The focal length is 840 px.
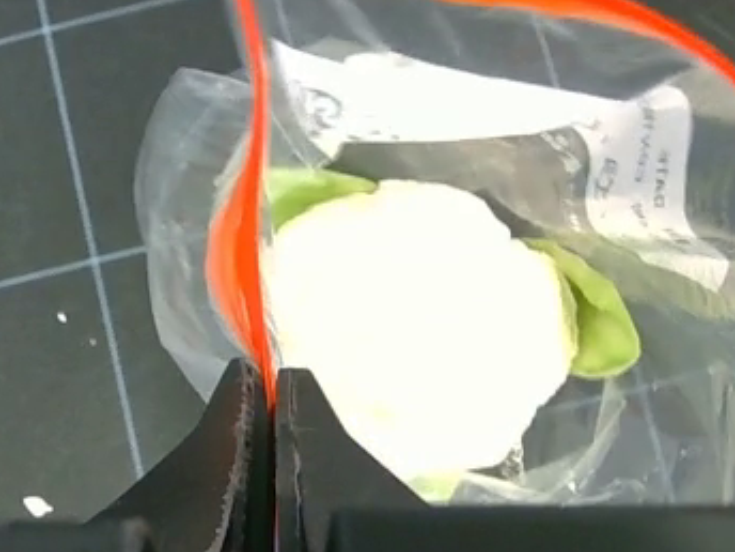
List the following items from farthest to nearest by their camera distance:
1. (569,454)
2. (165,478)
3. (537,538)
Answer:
1. (569,454)
2. (165,478)
3. (537,538)

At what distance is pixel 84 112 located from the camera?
14.20 inches

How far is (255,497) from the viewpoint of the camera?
0.101 metres

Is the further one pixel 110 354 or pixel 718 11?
pixel 718 11

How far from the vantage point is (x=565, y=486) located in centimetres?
34.5

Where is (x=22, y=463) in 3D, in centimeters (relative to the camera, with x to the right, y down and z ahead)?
(-14.6, 7.9, 34.2)

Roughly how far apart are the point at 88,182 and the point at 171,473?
0.288 meters

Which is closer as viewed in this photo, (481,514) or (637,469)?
(481,514)

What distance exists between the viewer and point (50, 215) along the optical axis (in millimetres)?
355

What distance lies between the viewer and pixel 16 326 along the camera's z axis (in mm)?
349

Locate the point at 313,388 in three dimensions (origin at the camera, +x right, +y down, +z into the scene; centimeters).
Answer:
(-0.9, 1.8, 13.3)

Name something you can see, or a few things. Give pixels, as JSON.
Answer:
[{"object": "white paper label", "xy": [460, 108]}, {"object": "white bumpy cauliflower", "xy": [404, 326]}]

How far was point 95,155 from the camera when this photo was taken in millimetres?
359

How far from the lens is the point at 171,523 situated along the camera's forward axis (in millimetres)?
79

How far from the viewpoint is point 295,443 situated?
0.343ft

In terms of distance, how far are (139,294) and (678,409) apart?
0.227 m

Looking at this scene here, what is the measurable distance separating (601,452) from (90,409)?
8.33 inches
